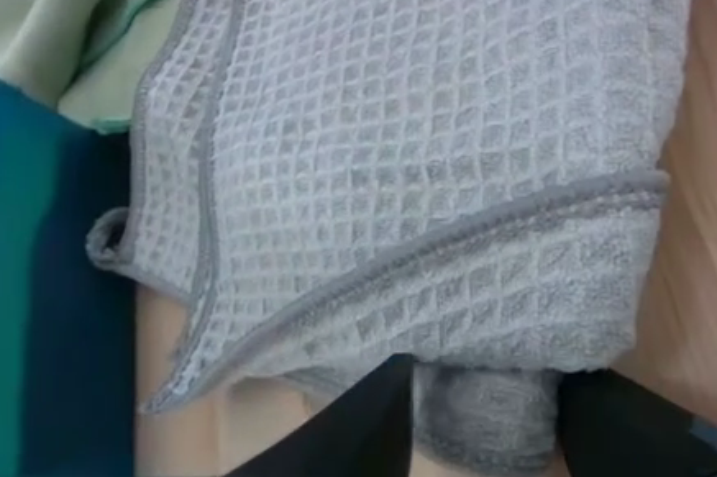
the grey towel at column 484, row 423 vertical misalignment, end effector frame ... down 5 mm
